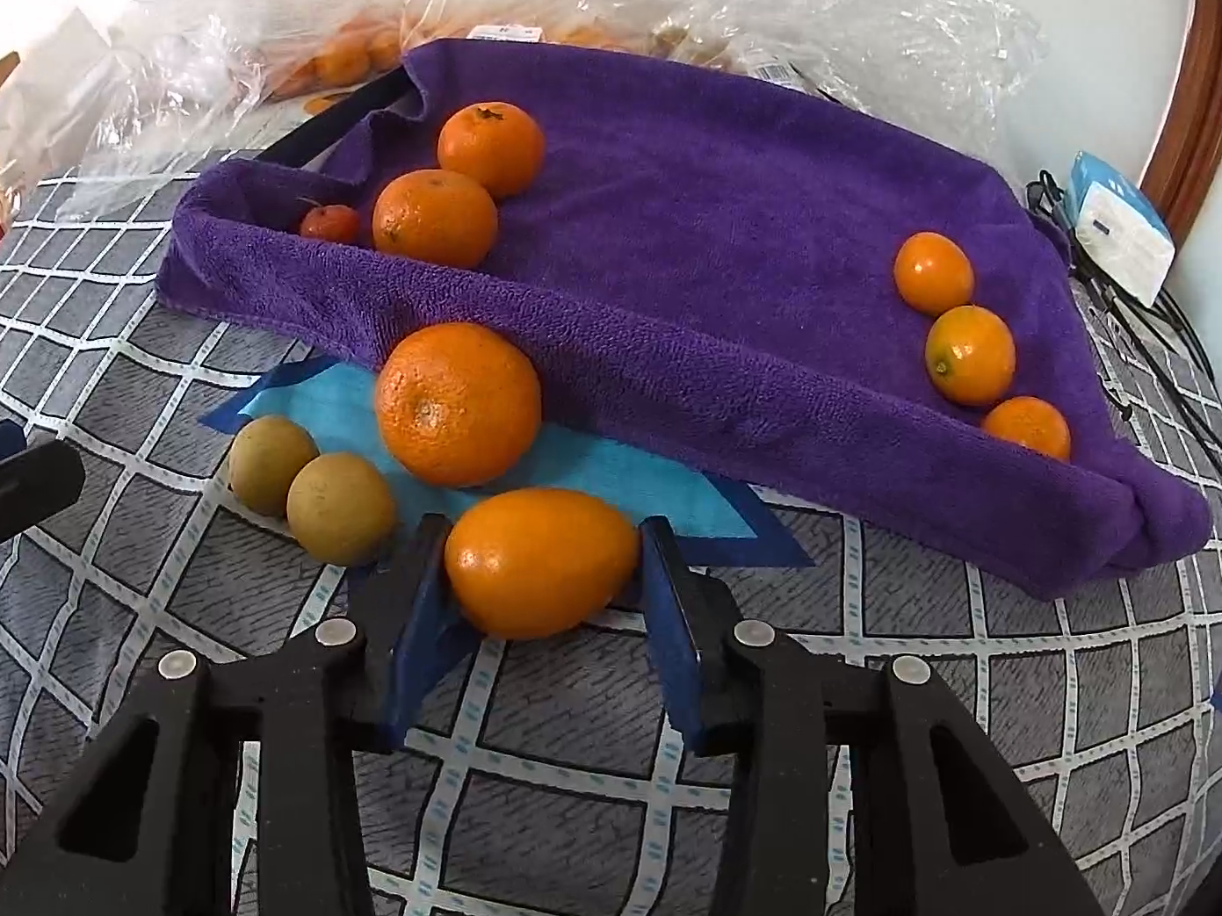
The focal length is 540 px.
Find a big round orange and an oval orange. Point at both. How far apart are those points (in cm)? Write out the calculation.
Big round orange: at (456, 402), depth ≈ 11.6 cm
Oval orange: at (540, 558), depth ≈ 9.8 cm
Offset in the image plane ≈ 3.4 cm
Depth offset = 11.6 − 9.8 = 1.8 cm
Straight-line distance = √(offset in the image plane² + depth offset²) = √(3.4² + 1.8²) = 3.8 cm
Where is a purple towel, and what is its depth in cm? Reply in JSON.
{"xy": [710, 250], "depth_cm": 18.7}
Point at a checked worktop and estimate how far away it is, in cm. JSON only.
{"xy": [576, 786], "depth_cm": 8.9}
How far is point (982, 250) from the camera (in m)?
0.186
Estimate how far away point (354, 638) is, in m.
0.073
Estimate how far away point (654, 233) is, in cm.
19.2
